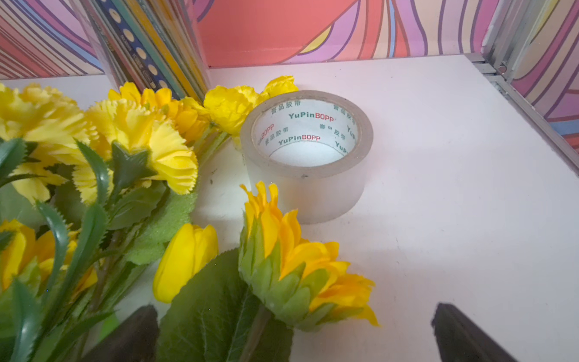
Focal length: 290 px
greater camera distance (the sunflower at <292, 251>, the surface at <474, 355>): The sunflower at <292, 251>
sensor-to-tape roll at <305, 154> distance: 26.0 centimeters
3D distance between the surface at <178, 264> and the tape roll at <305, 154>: 13.7 centimeters
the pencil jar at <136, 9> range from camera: 19.8 centimeters
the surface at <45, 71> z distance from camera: 41.0 centimeters
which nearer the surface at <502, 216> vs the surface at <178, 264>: The surface at <178, 264>
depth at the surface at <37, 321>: 11.5 centimeters
